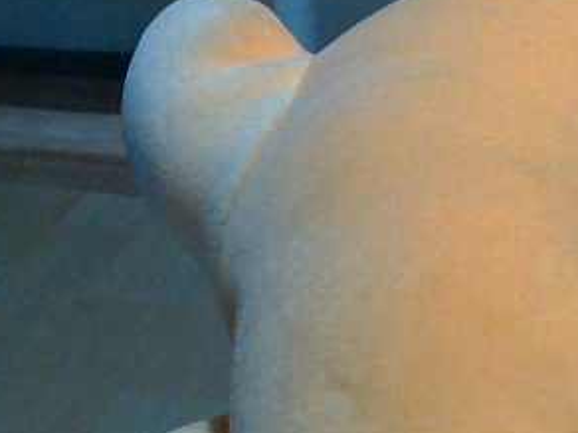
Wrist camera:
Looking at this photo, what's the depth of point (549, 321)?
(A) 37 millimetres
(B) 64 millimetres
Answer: B
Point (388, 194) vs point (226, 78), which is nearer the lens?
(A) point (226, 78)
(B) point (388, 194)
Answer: B
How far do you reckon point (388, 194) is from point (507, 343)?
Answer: 22 millimetres
